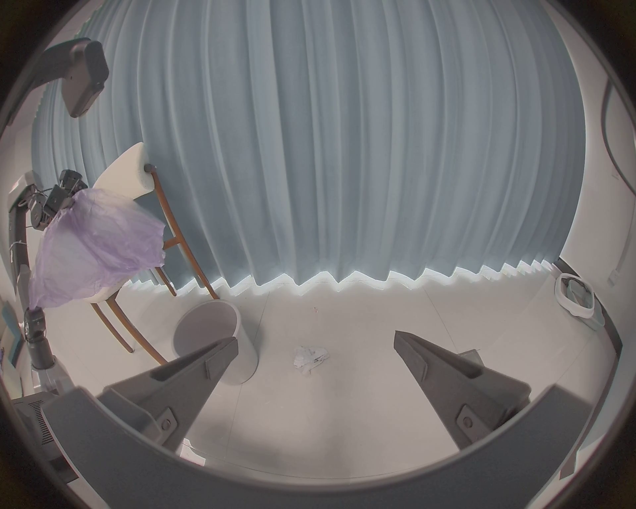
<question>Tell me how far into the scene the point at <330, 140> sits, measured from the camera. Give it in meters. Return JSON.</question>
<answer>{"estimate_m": 0.531}</answer>
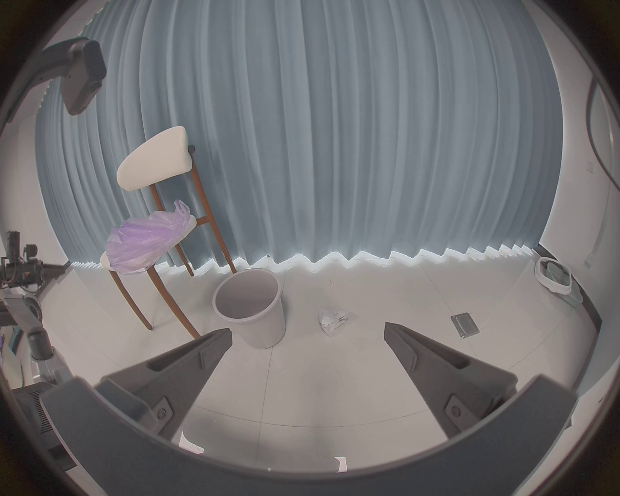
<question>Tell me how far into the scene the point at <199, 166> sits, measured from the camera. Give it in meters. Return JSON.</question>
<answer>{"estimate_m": 0.690}</answer>
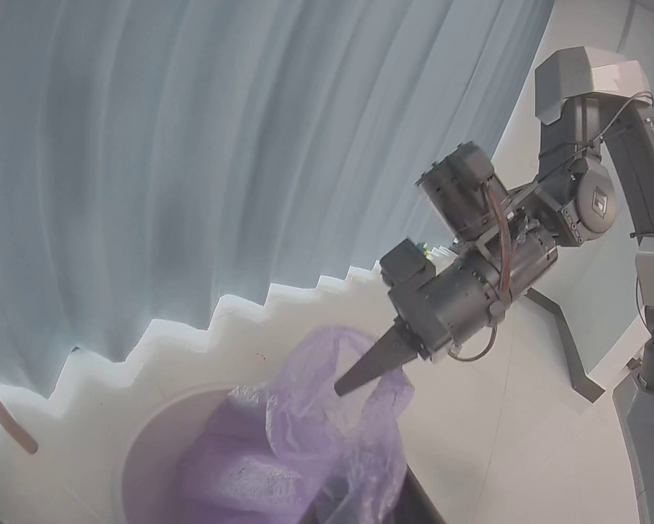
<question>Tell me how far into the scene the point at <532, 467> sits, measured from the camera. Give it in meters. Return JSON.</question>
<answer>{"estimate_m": 0.463}</answer>
